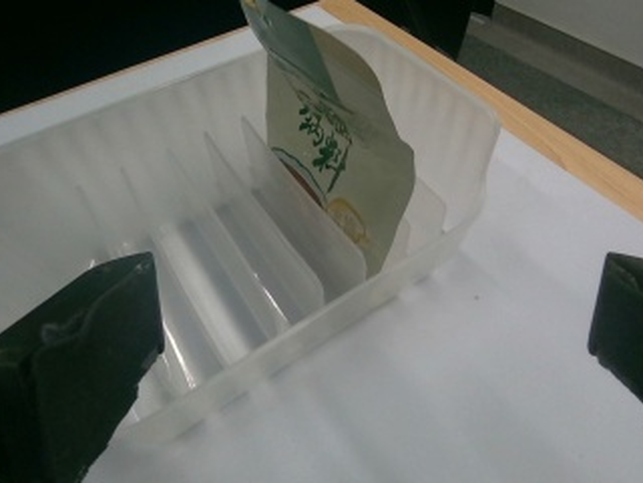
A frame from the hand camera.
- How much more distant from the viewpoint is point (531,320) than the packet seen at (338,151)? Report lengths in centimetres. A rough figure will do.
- About 4 cm further away.
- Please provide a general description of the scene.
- A translucent plastic container with several upright dividers rests on a white surface with a light wood-coloured edge. A pale green packet stands upright between the dividers towards one end, while the other slots appear empty. Two dark gripper fingers are visible at the left and right edges of the view.
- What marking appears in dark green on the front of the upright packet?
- Writing that resembles brush-style characters.
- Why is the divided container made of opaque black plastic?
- It is not; it is translucent and whitish.
